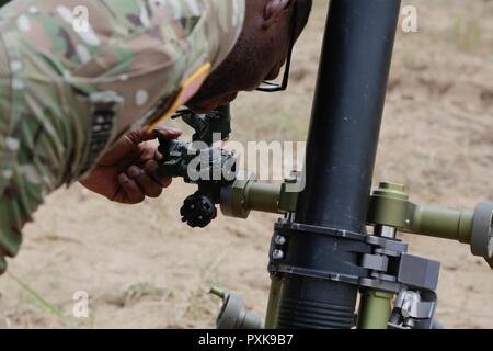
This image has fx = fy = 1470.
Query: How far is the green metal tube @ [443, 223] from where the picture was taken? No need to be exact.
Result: approx. 2.1 metres
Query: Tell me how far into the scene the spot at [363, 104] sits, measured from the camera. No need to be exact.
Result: approx. 2.0 metres
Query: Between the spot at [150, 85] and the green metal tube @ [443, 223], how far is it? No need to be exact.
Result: approx. 0.5 metres
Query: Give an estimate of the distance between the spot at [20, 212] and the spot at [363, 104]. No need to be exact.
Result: approx. 0.5 metres
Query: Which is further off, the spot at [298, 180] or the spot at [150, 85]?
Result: the spot at [298, 180]
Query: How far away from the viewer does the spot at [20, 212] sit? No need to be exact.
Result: approx. 1.8 metres
